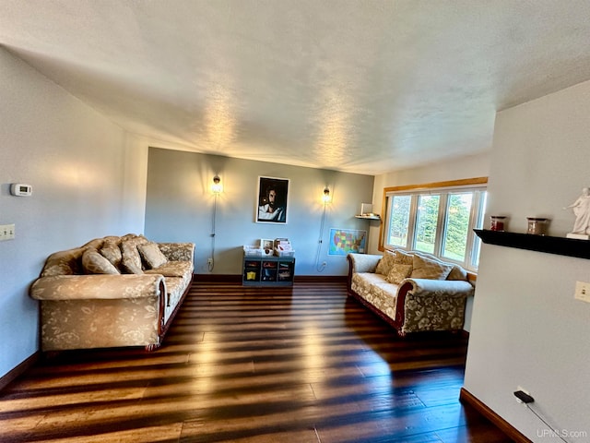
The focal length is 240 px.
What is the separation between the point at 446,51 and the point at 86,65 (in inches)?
91.8

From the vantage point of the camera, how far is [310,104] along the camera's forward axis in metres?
2.08

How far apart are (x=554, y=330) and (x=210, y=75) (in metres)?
2.80

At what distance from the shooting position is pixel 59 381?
190 cm

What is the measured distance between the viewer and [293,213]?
507 centimetres

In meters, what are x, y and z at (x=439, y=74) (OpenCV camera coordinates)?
(0.88, -0.90, 1.49)

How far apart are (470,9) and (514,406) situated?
241 centimetres

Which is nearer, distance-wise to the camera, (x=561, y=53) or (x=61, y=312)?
(x=561, y=53)

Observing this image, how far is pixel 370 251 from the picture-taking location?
18.0 ft

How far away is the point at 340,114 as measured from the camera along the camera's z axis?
7.38ft

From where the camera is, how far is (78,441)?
1449 millimetres

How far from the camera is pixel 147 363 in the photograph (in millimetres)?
2199

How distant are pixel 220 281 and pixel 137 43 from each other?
3989mm

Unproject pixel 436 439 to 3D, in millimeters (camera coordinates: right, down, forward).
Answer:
(951, 1465, 1642)

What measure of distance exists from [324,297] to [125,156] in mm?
3796

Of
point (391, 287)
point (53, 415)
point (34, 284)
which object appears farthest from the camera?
point (391, 287)

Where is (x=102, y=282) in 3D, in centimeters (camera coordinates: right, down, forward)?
(-167, 53, 213)

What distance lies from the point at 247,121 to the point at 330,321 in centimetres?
271

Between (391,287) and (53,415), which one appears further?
(391,287)

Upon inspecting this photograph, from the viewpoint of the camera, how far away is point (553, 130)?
160cm

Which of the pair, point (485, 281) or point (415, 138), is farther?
point (415, 138)

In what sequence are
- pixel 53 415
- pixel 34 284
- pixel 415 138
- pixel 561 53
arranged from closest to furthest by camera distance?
1. pixel 561 53
2. pixel 53 415
3. pixel 34 284
4. pixel 415 138

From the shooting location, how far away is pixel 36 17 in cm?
127
